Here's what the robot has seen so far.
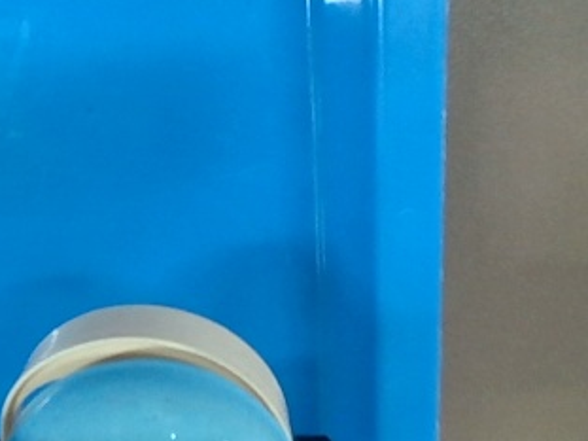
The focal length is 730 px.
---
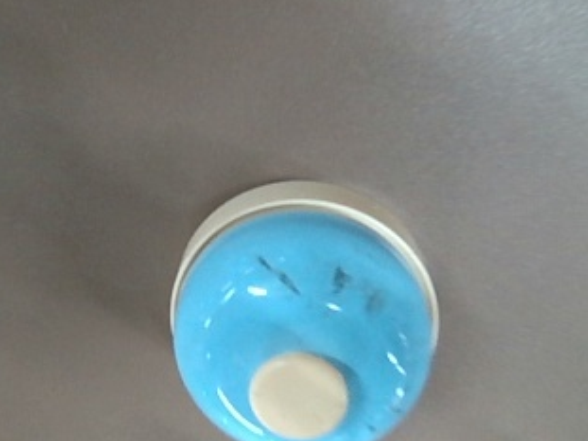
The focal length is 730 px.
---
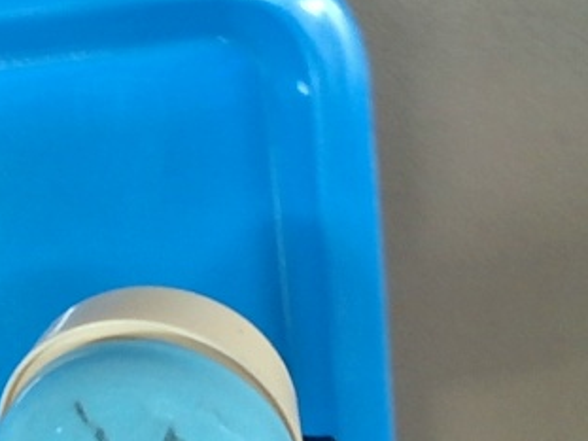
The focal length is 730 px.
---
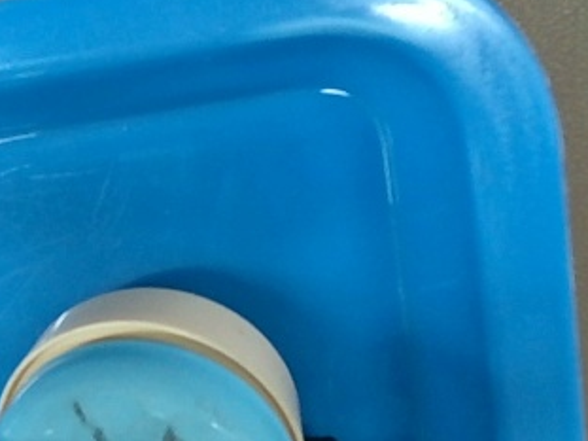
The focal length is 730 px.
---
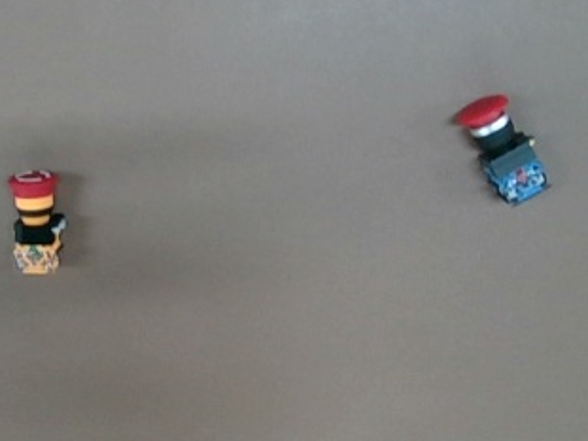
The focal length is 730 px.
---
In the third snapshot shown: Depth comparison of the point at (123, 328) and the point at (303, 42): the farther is the point at (303, 42).
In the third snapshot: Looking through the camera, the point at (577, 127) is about 0.218 metres away.
